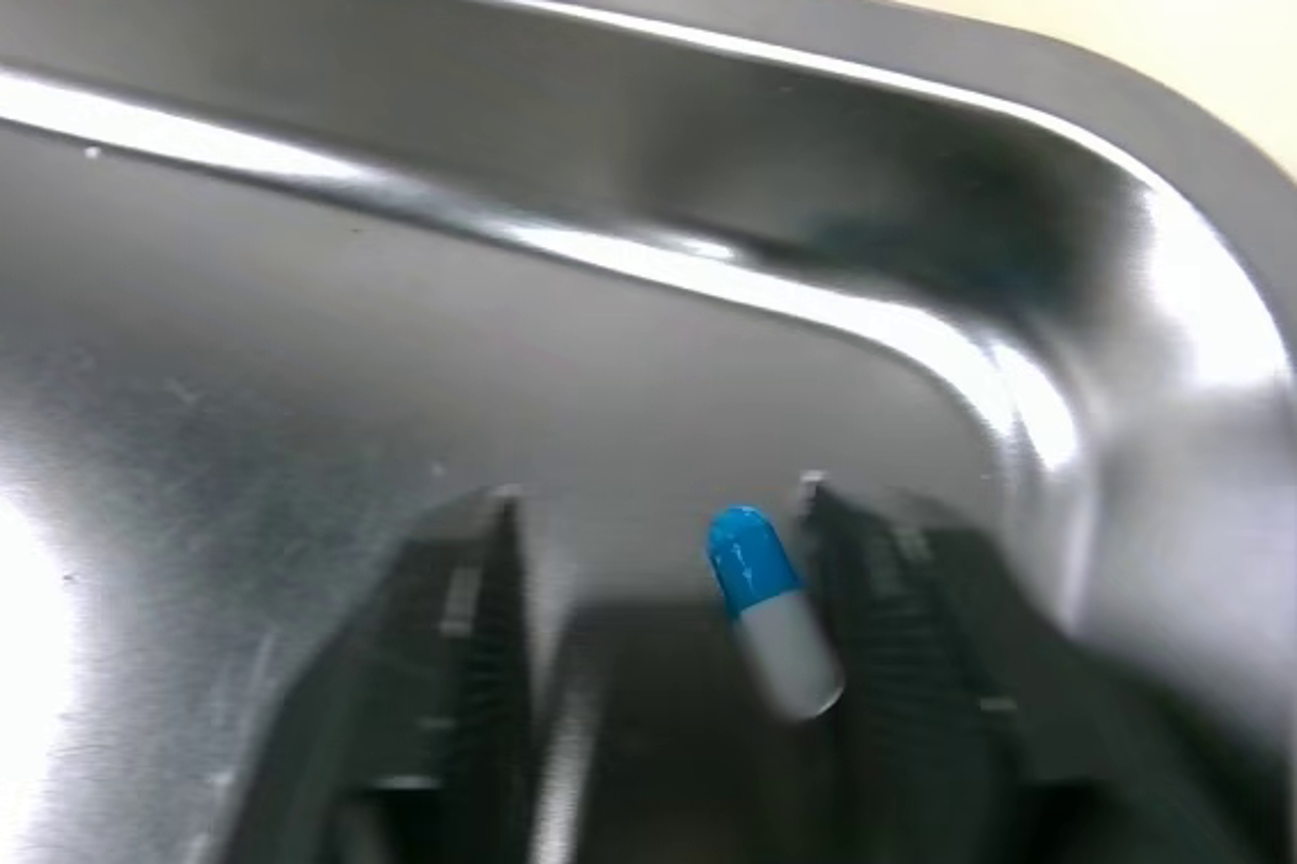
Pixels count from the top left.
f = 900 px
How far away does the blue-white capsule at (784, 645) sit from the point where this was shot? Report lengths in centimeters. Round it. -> 9 cm
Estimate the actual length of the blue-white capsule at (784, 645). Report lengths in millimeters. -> 25 mm
